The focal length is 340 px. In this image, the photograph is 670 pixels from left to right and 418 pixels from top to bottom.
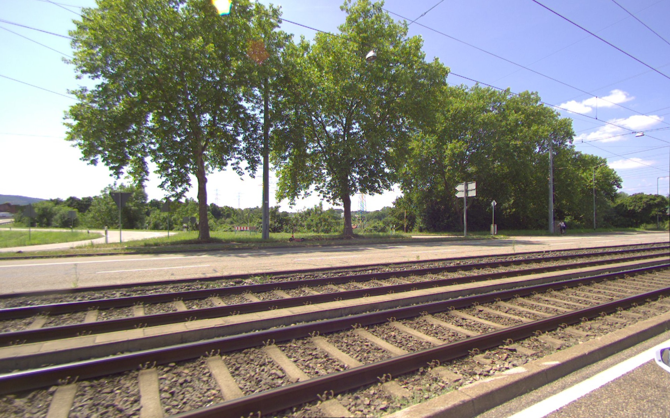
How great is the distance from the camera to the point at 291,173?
28.5 metres

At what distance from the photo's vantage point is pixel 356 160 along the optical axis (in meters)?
23.3

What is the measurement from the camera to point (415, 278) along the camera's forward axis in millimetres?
9030

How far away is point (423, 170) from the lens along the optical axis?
3911 cm

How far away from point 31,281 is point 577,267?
14367 mm

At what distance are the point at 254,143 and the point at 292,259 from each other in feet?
42.2

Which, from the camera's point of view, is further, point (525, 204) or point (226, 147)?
point (525, 204)

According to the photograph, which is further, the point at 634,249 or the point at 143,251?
the point at 634,249

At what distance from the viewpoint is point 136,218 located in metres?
64.2

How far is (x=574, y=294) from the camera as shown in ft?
23.7

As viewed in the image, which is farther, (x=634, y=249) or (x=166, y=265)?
(x=634, y=249)

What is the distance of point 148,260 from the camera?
12.2m

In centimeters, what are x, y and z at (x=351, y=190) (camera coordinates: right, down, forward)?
(97, -141, 2413)

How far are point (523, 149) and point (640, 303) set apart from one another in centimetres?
3625

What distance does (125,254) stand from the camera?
1455 centimetres

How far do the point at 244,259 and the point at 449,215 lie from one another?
35.7 meters

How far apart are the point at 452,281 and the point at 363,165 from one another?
780 inches

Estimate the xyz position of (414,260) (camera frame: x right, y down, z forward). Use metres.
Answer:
(2.45, 1.52, 11.00)

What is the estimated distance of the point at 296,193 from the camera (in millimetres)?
32238

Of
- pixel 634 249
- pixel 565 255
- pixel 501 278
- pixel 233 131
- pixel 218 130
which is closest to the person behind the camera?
pixel 501 278

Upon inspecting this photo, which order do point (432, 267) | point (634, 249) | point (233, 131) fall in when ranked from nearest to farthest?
point (432, 267) < point (634, 249) < point (233, 131)

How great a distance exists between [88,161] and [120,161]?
1378 mm

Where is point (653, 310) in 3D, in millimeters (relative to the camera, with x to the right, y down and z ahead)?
(5288, 1588, 5747)
